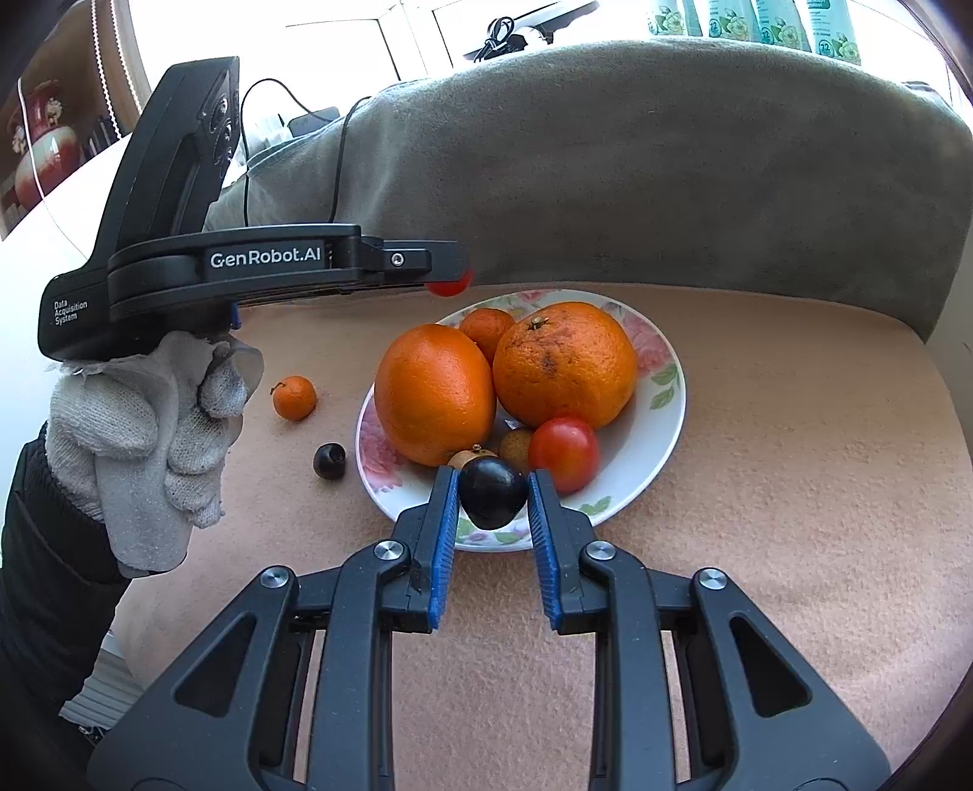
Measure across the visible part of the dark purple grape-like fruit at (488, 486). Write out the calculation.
Real size ≈ 2.4 cm
Endpoints: (471, 460), (512, 520)
Size in the image = √((512 - 471)² + (520 - 460)²) = 73 px
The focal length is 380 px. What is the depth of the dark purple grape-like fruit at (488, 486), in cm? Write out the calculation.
Distance from the camera = focal length · real size / size in the image = 380 · 2.4 / 73 = 12.5 cm
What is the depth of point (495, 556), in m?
0.162
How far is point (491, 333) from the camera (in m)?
0.215
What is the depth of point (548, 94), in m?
0.170
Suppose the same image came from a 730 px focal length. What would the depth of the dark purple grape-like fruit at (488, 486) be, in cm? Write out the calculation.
Distance from the camera = focal length · real size / size in the image = 730 · 2.4 / 73 = 24.0 cm
